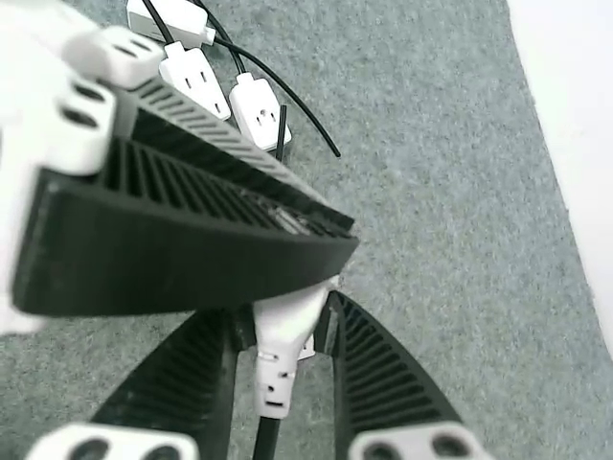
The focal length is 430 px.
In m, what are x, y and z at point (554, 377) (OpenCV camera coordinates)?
(0.247, 0.149, 0.428)

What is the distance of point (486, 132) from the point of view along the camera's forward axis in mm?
449

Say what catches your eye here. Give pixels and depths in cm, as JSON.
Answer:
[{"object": "white two-prong plug", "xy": [281, 330], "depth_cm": 12.1}]

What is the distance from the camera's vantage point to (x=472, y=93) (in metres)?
0.452

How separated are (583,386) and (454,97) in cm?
32.2

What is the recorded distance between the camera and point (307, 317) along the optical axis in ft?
0.400

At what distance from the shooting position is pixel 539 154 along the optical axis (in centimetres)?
47.8

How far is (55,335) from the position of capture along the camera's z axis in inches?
10.59

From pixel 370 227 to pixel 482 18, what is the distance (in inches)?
11.37

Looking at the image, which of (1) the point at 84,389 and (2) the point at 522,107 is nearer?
(1) the point at 84,389

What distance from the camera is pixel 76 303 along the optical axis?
6.2 cm

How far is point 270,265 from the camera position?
0.091 m

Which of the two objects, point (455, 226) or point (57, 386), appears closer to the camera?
point (57, 386)

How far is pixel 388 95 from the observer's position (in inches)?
15.97

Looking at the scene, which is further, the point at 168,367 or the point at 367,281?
the point at 367,281

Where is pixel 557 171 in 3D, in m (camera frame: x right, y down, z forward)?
(0.280, -0.059, 0.478)

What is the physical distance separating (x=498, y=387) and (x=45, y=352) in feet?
1.204

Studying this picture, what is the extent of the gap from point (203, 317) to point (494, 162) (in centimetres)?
41.1
